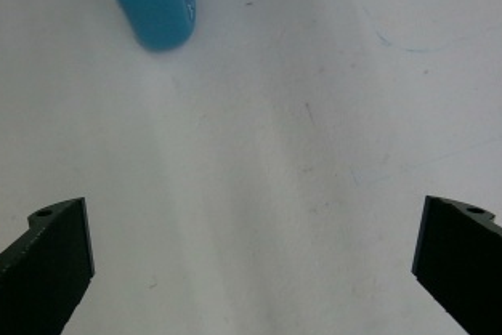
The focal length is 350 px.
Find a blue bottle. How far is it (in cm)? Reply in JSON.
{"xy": [161, 16], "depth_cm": 20.2}
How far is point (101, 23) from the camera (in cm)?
25.0
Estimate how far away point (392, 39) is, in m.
0.239
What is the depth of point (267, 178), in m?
0.235
